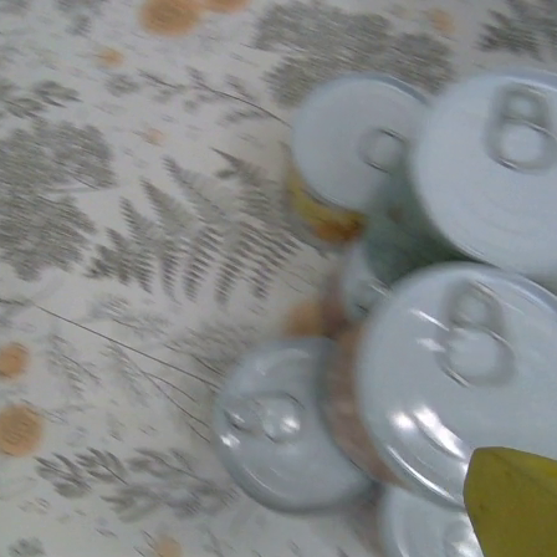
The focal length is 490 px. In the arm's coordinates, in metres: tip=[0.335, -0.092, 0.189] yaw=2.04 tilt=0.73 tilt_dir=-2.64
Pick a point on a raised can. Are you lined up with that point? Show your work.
Raised can: pixel (478, 374)
Going straight down, the gripper lands at: (229, 455)
Gap right in the picture ≈ 0.077 m
Gap up in the picture ≈ 0.025 m
Picture right, in the arm's axes = (cos(yaw), sin(yaw)) = (cos(2.04), sin(2.04)) = (-0.452, 0.892)
Picture up, in the arm's axes = (-sin(yaw), cos(yaw)) = (-0.892, -0.452)
Move = gap right × picture right + gap up × picture up = 0.077 × (-0.452, 0.892) + 0.025 × (-0.892, -0.452) = (-0.057, 0.057) m
Goal = tip + move = (0.335, -0.092) + (-0.057, 0.057) = (0.278, -0.035) m
Length of the move = √((-0.057)² + 0.057²) = 0.081 m
Lined up (within 0.02 m)? 0.081 ≥ 0.02, so no
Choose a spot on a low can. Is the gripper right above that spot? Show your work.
Low can: pixel (285, 429)
Going straight down, the gripper lands at: (229, 455)
Gap right in the picture ≈ 0.024 m
Gap up in the picture ≈ 0.010 m
Picture right, in the arm's axes = (cos(yaw), sin(yaw)) = (cos(2.04), sin(2.04)) = (-0.452, 0.892)
Picture up, in the arm's axes = (-sin(yaw), cos(yaw)) = (-0.892, -0.452)
Move = gap right × picture right + gap up × picture up = 0.024 × (-0.452, 0.892) + 0.010 × (-0.892, -0.452) = (-0.020, 0.017) m
Goal = tip + move = (0.335, -0.092) + (-0.020, 0.017) = (0.315, -0.075) m
Length of the move = √((-0.020)² + 0.017²) = 0.026 m
Lined up (within 0.02 m)? 0.026 ≥ 0.02, so no
